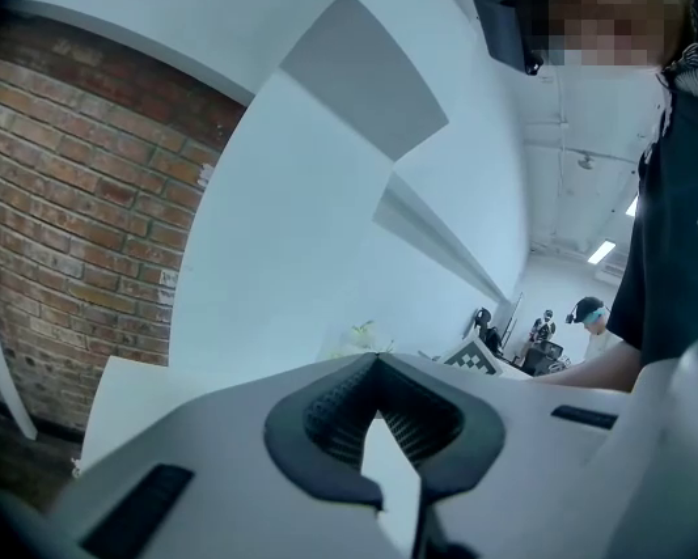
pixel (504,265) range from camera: 2.00 m
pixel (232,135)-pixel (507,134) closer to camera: Pixel (232,135)
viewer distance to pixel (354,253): 0.56 m
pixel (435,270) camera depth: 1.23 m
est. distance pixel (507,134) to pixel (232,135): 1.90 m
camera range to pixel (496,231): 1.40 m
